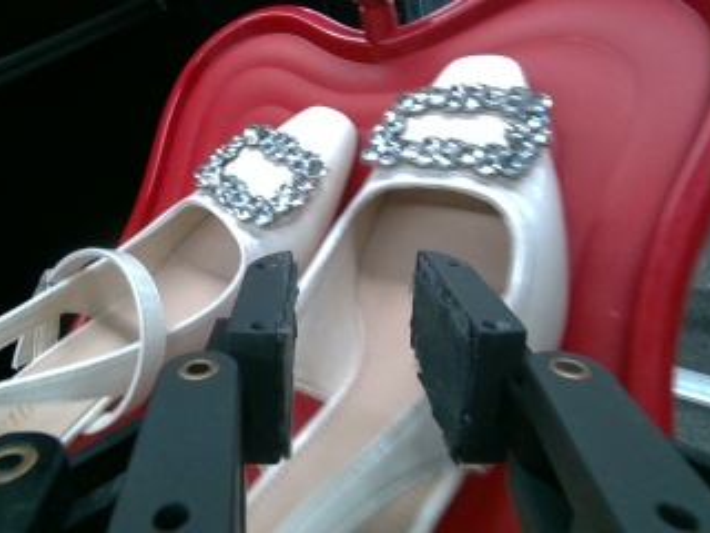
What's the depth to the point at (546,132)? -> About 6.6 in.
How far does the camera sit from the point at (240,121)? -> About 10.6 in.
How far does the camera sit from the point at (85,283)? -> About 7.5 in.
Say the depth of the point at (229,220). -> About 7.0 in.
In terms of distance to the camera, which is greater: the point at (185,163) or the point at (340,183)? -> The point at (185,163).
